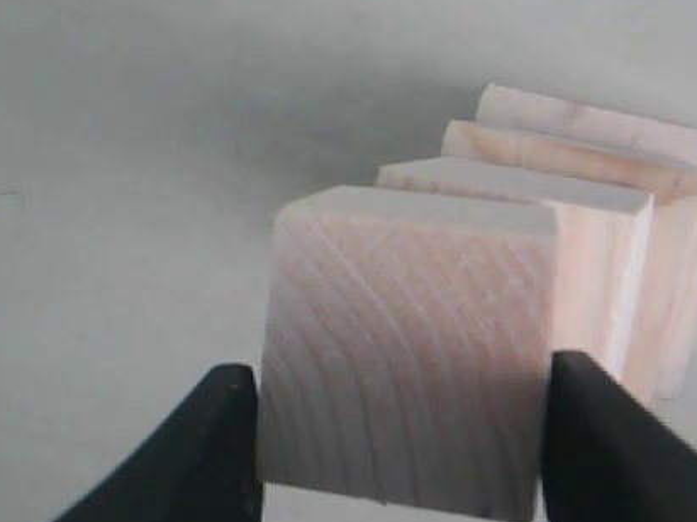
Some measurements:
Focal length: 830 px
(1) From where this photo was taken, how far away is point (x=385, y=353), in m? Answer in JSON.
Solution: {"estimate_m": 0.115}
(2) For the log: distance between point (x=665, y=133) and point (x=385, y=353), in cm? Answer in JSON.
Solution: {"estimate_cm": 16.1}
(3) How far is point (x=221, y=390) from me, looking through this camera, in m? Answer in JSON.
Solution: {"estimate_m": 0.109}
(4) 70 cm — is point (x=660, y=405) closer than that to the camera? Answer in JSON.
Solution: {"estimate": true}
